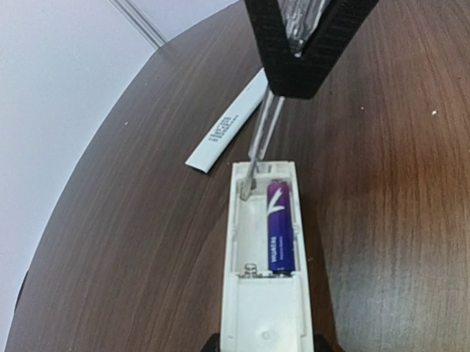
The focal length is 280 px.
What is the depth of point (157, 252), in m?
0.181
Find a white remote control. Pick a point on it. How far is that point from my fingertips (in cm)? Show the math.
Where the fingertips would meet: at (267, 347), depth ≈ 9.3 cm
White remote control: at (265, 302), depth ≈ 8.7 cm
Ahead = object depth - fingertip depth = 8.7 - 9.3 = -0.6 cm
Right of the fingertips ≈ -0.1 cm
Down from the fingertips ≈ -2.0 cm
Straight-line distance = √(ahead² + right² + down²) = √((-0.6)² + (-0.1)² + (-2.0)²) = 2.1 cm
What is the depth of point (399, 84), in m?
0.146
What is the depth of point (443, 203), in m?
0.101
